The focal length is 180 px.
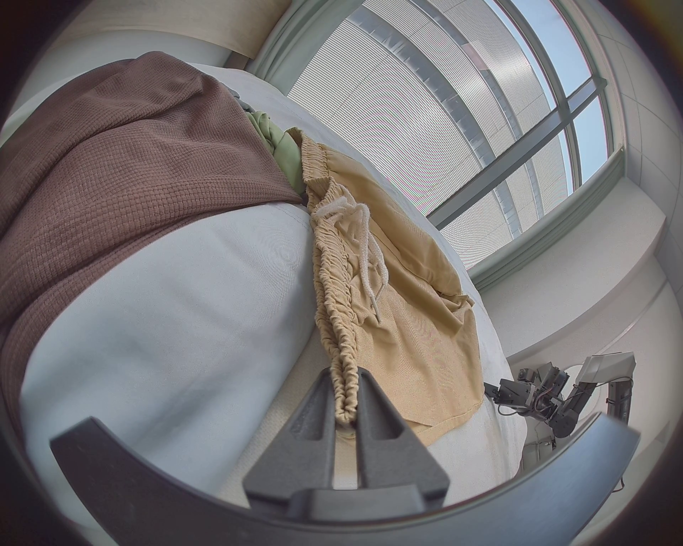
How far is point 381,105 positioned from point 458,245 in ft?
4.168

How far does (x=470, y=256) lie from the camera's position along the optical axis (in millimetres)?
1559

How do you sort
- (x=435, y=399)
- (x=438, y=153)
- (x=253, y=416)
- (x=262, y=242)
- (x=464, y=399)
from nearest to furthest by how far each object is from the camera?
1. (x=253, y=416)
2. (x=262, y=242)
3. (x=435, y=399)
4. (x=464, y=399)
5. (x=438, y=153)

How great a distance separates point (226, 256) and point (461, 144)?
1.508 m

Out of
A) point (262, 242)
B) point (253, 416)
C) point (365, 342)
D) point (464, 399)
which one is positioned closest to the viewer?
point (253, 416)

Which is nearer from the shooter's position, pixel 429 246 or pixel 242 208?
pixel 242 208

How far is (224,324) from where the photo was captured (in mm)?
63

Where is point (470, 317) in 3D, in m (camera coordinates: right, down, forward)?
(0.271, 0.092, 0.330)

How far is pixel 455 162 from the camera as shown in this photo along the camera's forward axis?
104.8 centimetres

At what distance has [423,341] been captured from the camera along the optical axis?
0.209 metres

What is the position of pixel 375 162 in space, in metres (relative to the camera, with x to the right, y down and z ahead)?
(0.222, -0.714, 1.064)

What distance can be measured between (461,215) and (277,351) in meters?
1.600

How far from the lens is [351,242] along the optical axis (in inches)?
5.64

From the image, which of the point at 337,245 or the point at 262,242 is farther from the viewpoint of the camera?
the point at 337,245

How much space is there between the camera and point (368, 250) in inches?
6.11

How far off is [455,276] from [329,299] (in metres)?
0.312

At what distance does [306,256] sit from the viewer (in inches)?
4.84

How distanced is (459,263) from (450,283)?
104.1 centimetres

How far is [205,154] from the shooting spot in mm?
92

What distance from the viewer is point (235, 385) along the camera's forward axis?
6.1 centimetres

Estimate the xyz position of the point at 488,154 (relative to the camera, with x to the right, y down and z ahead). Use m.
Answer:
(1.086, -0.876, 0.970)

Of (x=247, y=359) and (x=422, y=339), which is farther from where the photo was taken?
(x=422, y=339)

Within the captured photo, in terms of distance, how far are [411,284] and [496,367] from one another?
0.553 meters
